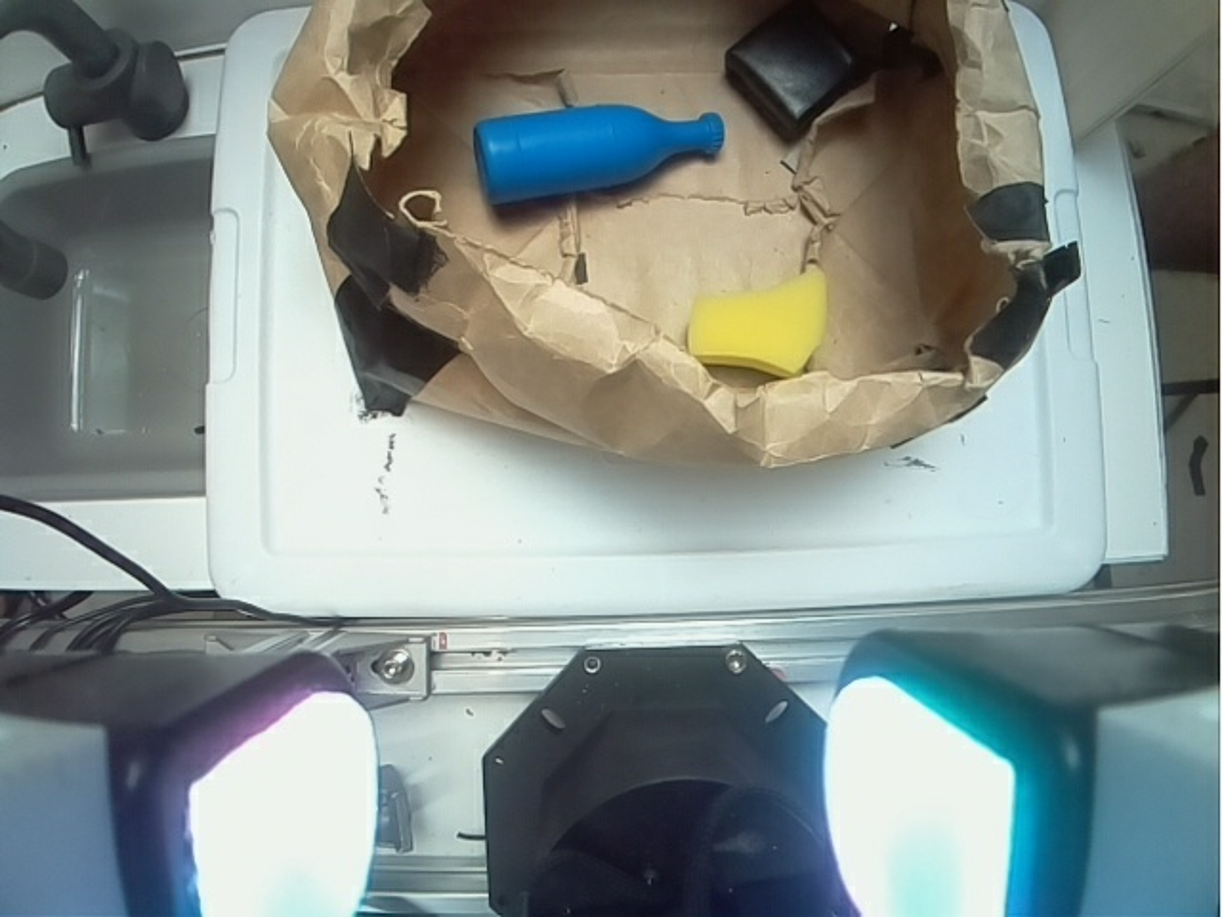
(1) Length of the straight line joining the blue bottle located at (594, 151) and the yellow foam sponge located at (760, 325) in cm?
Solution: 10.0 cm
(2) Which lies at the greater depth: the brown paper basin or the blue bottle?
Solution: The blue bottle
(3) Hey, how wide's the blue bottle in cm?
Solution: 3.5 cm
